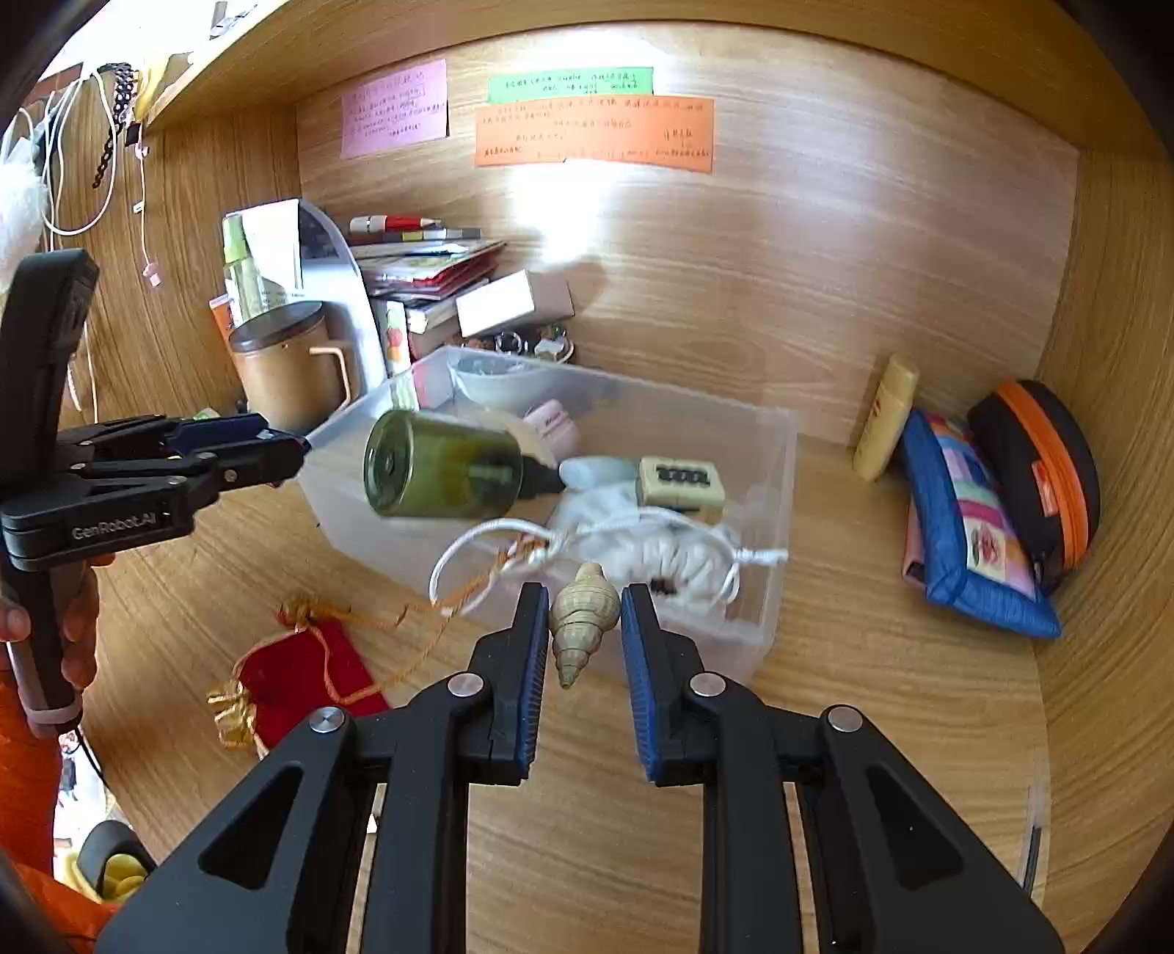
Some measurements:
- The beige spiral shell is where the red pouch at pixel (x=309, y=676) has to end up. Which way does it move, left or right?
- right
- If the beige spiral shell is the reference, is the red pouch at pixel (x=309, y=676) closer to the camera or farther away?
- farther
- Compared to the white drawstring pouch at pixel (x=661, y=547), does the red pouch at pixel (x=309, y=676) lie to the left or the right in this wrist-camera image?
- left
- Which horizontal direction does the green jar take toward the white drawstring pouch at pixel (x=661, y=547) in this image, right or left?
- right
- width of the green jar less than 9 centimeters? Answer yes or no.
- yes
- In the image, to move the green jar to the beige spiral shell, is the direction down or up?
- down
